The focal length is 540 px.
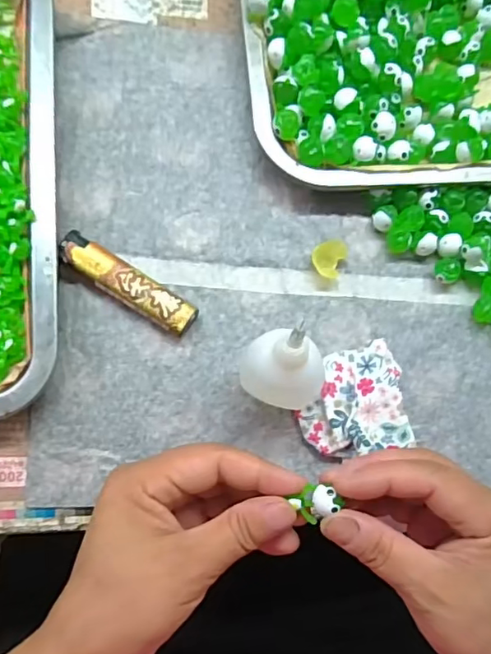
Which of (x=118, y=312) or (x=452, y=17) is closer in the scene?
(x=118, y=312)

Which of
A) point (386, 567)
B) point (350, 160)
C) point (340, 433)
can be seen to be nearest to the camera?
point (386, 567)

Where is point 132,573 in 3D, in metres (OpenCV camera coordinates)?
(-0.046, 0.103, 0.219)

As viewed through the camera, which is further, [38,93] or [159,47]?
[159,47]

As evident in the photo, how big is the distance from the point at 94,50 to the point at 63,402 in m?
0.206

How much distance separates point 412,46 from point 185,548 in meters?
0.322

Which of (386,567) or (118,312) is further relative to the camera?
(118,312)

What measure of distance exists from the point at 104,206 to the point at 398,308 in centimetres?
18.2

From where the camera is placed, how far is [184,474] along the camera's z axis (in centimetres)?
24.1

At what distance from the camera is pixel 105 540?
8.98 inches

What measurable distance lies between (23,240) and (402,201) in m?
0.214

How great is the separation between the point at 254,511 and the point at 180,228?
0.564 ft

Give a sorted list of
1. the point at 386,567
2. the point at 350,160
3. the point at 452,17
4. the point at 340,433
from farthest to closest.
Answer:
the point at 452,17 → the point at 350,160 → the point at 340,433 → the point at 386,567

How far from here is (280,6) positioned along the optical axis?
0.338m

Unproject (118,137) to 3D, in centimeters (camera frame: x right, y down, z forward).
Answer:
(-7.1, -10.5, 34.4)

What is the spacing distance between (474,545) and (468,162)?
226mm

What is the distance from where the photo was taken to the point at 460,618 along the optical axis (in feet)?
0.695

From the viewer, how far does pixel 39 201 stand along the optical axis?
1.026 ft

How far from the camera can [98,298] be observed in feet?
1.056

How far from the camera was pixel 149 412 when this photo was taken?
0.307 meters

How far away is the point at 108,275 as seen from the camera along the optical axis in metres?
0.312

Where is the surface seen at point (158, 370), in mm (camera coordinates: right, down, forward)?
(-47, 27, 313)

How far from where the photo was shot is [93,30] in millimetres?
357
